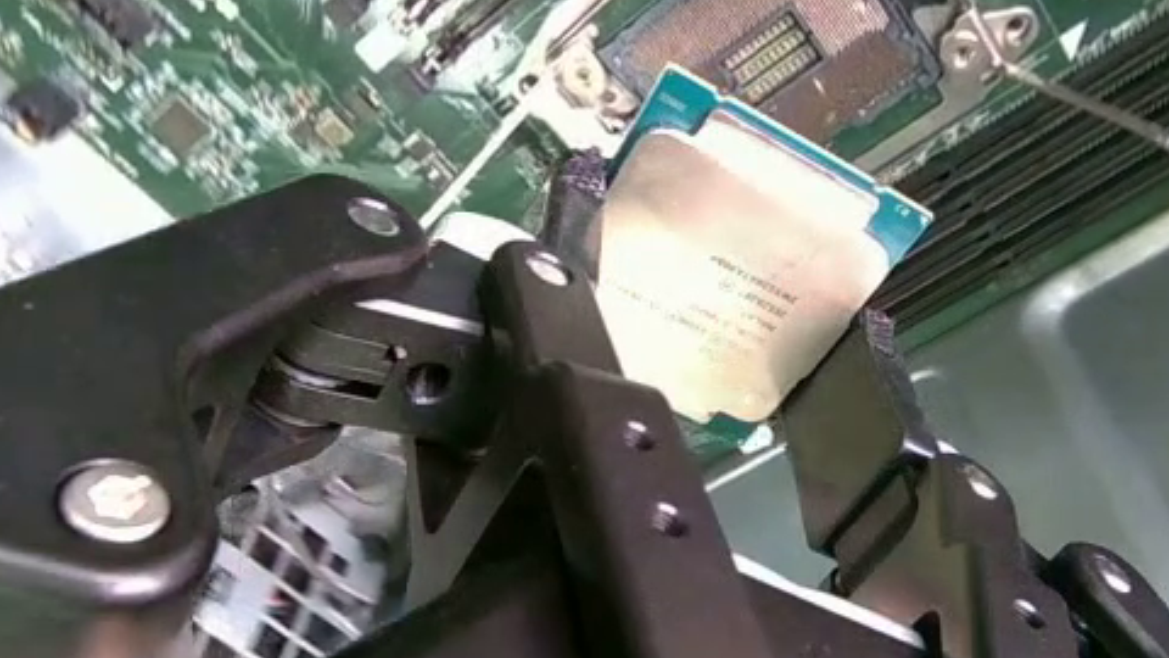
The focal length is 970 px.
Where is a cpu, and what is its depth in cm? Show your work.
Location: (761, 264)
Opposite edges: (607, 197), (841, 332)
Apparent size = √((841 − 607)² + (332 − 197)²) = 270 px
Actual size ≈ 4.3 cm
Depth = focal length × actual size / apparent size = 970 × 4.3 / 270 = 15.4 cm
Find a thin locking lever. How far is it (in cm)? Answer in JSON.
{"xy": [1128, 123], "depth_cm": 22.1}
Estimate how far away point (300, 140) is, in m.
0.231
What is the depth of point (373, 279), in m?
0.097
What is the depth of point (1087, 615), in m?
0.109
